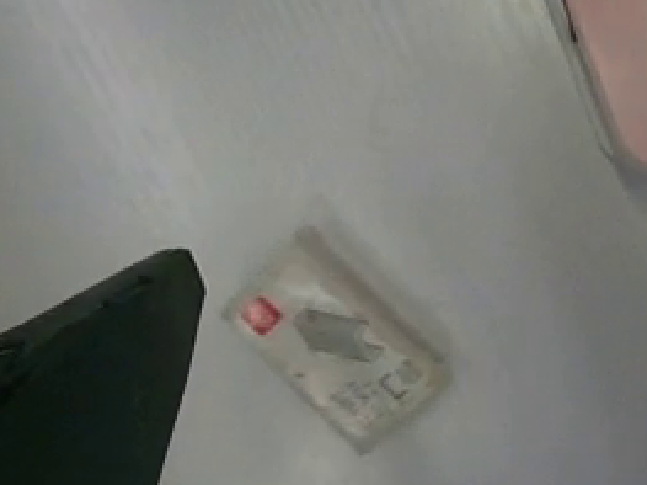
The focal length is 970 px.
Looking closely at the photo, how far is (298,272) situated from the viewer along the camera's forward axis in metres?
0.253

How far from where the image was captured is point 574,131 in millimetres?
248

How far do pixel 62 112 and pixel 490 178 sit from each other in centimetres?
11.8

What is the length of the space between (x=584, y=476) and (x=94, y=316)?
0.184 metres

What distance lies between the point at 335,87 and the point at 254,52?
0.024 meters

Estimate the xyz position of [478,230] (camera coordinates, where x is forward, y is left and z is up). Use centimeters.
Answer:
(25.8, -4.2, 0.3)

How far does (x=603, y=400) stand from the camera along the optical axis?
260 mm

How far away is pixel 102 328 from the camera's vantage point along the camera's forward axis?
0.392 ft

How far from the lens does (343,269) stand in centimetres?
26.1

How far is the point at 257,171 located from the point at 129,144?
0.036 m

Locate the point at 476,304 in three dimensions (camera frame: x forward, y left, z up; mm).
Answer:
(262, -42, -17)

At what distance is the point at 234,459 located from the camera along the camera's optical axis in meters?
0.284

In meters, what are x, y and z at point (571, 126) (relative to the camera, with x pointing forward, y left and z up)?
(0.248, -0.065, 0.030)

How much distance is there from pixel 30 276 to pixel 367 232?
96 mm

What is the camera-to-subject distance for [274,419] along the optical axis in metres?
0.280

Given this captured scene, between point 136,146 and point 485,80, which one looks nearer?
point 485,80

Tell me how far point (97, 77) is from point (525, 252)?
0.125 metres

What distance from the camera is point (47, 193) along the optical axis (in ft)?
0.920

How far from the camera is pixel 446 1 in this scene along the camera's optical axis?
0.248m
